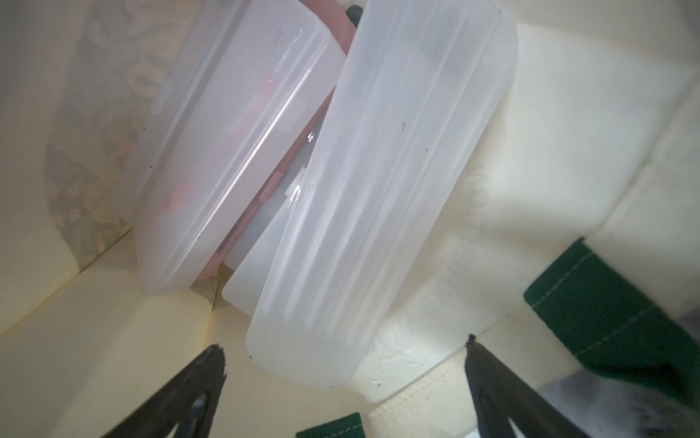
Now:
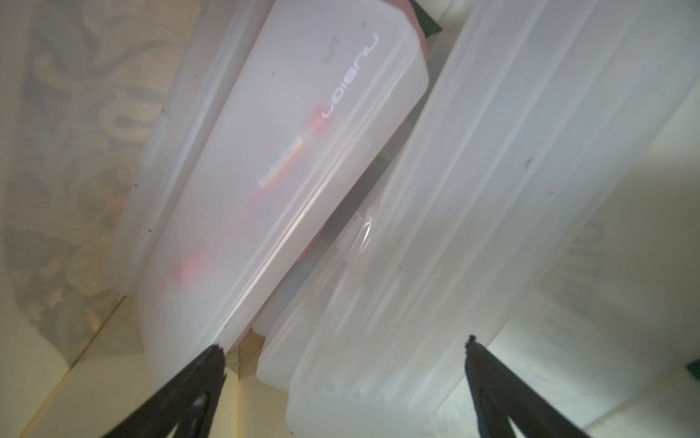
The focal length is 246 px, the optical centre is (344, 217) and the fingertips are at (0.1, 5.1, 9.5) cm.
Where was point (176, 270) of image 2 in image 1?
[167, 200]
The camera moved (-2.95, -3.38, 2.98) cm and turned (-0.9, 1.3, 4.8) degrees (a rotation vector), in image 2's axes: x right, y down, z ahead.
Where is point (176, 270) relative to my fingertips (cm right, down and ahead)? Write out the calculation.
In image 1: (167, 200)
Lens distortion: small
With the camera's turn undone = (167, 200) rotated by (0.9, -1.3, -4.8) degrees = (157, 211)
Shift in y = 211 − 270 = -59 px
Pixels from centre = 211 − 217 = -6 px
Depth = (focal length × move down − pixels from centre × move ahead) ÷ shift = (246 × (-3.38) − (-6) × 2.98) ÷ (-59) = (-831.48 − (-17.88)) ÷ (-59) = -813.6 ÷ (-59) = 13.8 cm
Right of the camera ≈ -9.5 cm
Down from the camera ≈ 2.8 cm
Offset = (right, down, depth) − fingertips = (-9.5, 2.8, 13.8) − (0.1, 5.1, 9.5) = (-9.6, -2.3, 4.3) cm
Between the fingers? no
